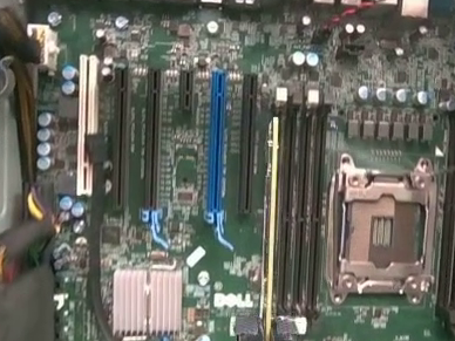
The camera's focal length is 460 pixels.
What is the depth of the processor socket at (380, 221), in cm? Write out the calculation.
True size ≈ 8.3 cm
Opposite edges: (377, 293), (383, 172)
Size in pixels = sqrt((383 - 377)^2 + (293 - 172)^2) = 121 px
Depth = focal length * true size / size in pixels = 460 * 8.3 / 121 = 31.6 cm
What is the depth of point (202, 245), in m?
0.31
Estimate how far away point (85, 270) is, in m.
0.30
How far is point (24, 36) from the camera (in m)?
0.23
